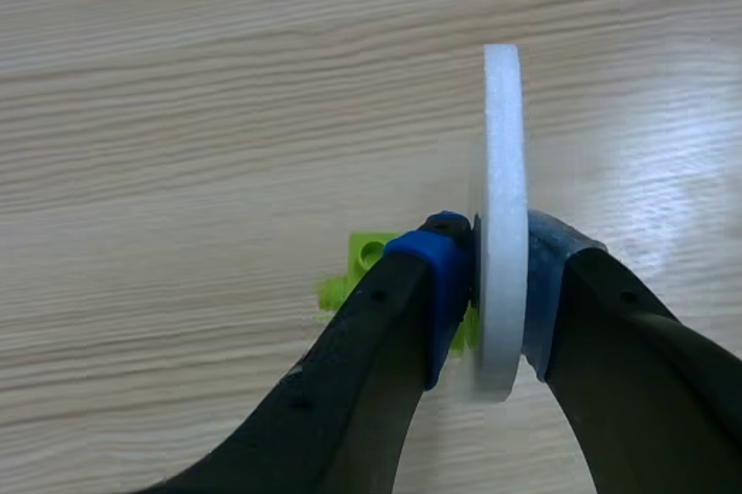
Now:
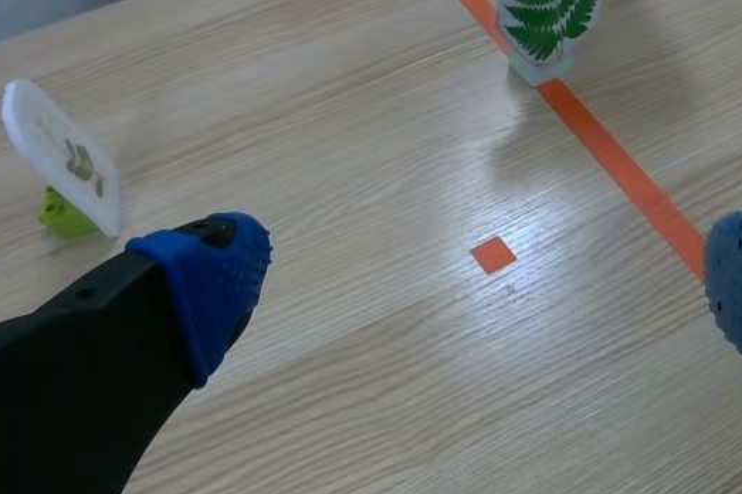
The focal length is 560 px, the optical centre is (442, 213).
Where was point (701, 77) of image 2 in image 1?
out of view
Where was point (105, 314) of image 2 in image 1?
on the gripper
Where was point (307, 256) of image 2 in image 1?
out of view
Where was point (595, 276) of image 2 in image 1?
out of view
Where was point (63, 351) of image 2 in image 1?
on the gripper
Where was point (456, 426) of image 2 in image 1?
out of view
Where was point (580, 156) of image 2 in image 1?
out of view
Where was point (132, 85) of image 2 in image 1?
[425, 138]
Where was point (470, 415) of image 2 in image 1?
out of view
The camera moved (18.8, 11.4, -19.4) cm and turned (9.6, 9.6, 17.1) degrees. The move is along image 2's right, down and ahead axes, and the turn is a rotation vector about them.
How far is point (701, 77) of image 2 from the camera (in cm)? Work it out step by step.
Match in image 1: out of view, so can't triangulate
Depth ≈ 37.3 cm
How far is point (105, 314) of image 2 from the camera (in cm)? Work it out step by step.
Match in image 1: it moves with the camera, so can't triangulate
Depth ≈ 7.3 cm
